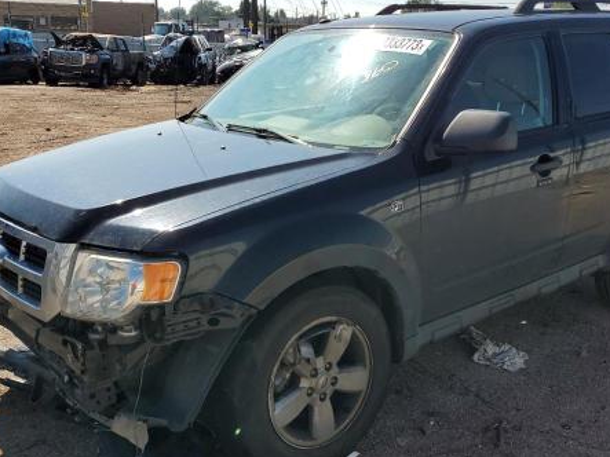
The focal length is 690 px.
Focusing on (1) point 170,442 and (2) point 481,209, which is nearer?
(1) point 170,442

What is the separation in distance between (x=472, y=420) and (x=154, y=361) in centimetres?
175

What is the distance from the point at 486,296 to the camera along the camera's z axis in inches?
139

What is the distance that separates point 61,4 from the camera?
6017 cm

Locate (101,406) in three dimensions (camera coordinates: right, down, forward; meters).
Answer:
(-0.72, 0.63, 2.45)

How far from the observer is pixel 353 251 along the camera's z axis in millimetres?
2749

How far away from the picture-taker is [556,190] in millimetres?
3698

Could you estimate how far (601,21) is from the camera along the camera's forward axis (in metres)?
4.19

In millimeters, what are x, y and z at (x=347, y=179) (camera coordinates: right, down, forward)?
(175, -199, 2818)

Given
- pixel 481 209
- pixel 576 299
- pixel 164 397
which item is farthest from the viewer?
pixel 576 299

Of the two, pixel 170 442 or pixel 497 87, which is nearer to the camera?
pixel 170 442

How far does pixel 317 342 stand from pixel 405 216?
0.66 metres

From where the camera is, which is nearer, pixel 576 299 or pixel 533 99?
pixel 533 99

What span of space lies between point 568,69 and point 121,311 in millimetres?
2827

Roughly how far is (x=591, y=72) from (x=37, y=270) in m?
3.20

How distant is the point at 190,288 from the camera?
239cm

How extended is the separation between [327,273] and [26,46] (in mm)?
23318

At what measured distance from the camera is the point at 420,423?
339 centimetres

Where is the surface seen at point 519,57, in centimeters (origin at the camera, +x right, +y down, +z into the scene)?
(114, -91, 364)

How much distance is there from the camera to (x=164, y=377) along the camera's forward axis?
2494 millimetres

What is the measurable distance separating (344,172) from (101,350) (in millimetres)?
1174

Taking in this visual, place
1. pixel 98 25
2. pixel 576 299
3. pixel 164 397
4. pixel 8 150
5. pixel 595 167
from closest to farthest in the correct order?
pixel 164 397
pixel 595 167
pixel 576 299
pixel 8 150
pixel 98 25

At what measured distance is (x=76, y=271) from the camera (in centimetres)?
240
